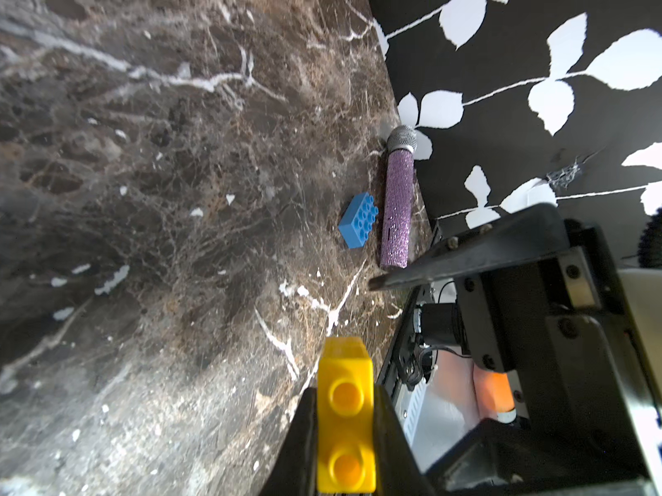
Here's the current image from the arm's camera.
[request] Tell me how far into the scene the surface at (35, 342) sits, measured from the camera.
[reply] about 11.9 centimetres
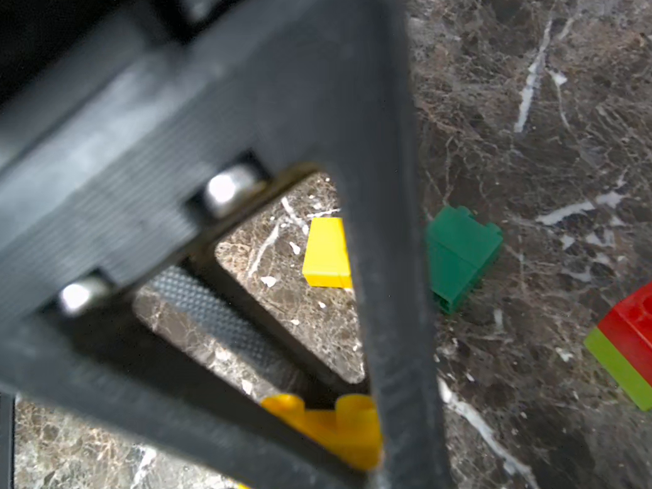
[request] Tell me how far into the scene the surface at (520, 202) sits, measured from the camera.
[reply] about 22.2 centimetres
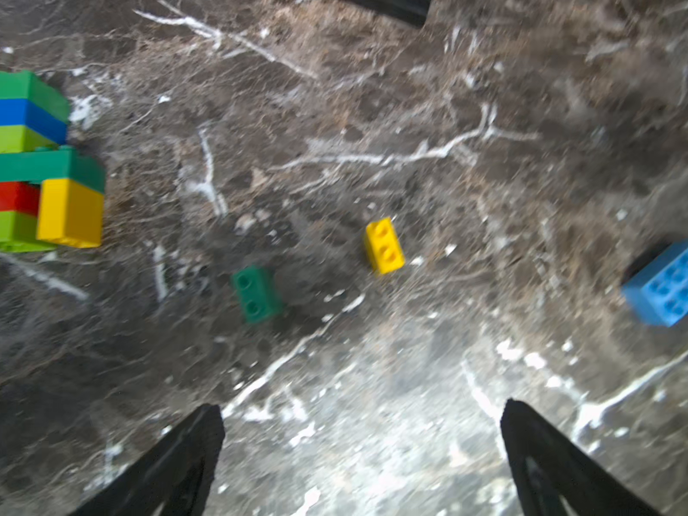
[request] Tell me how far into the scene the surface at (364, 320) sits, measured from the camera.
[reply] about 22.0 centimetres
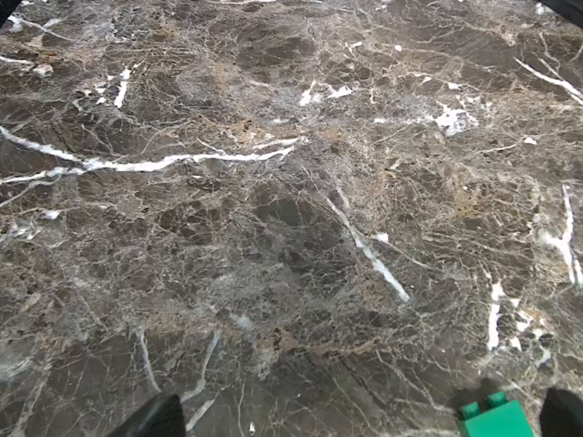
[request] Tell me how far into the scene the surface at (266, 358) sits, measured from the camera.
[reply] about 22.2 centimetres
